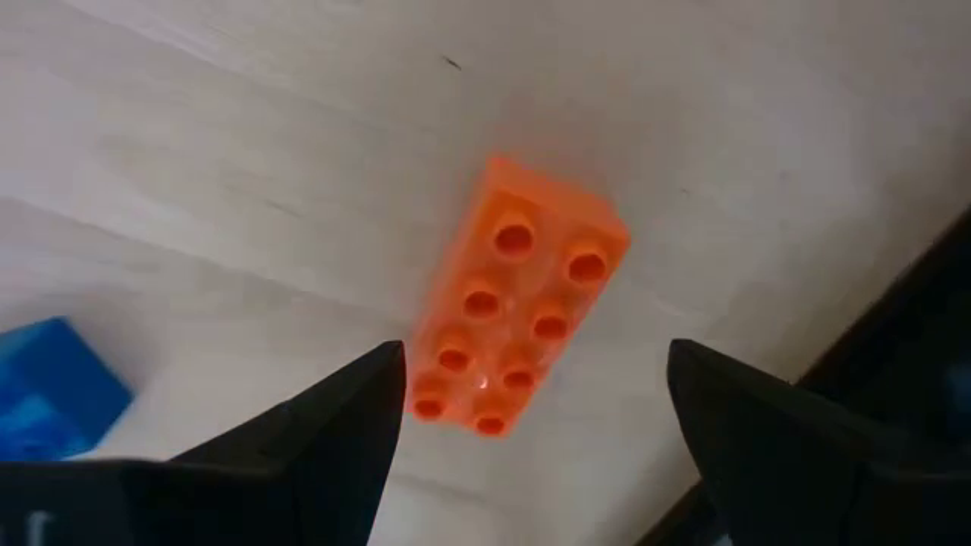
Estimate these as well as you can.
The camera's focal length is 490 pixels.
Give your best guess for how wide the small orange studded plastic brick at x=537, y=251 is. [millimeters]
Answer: 33 millimeters
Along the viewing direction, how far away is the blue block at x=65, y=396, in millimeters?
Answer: 136 millimeters
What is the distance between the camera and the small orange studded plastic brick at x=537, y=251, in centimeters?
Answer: 10.6 centimeters
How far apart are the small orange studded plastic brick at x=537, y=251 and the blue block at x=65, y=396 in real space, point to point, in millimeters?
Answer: 138 millimeters
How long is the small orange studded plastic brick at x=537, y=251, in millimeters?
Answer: 69 millimeters
